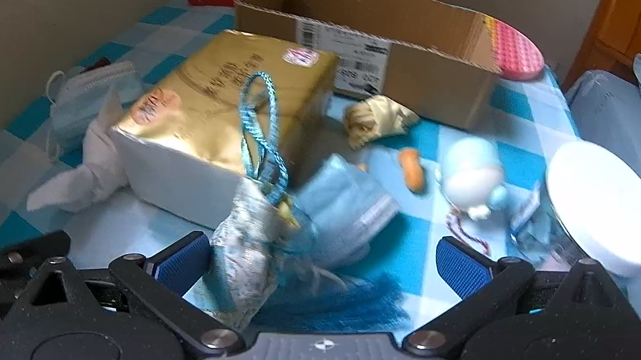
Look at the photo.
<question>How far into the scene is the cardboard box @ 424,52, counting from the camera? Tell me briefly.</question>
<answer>About 10.1 inches.</answer>
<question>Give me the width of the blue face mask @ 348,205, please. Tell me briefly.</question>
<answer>Just about 1.9 inches.</answer>
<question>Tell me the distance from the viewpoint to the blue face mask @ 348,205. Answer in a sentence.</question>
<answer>Its depth is about 7.4 inches.</answer>
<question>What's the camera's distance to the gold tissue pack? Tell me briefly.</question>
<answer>Depth: 6.6 inches.</answer>
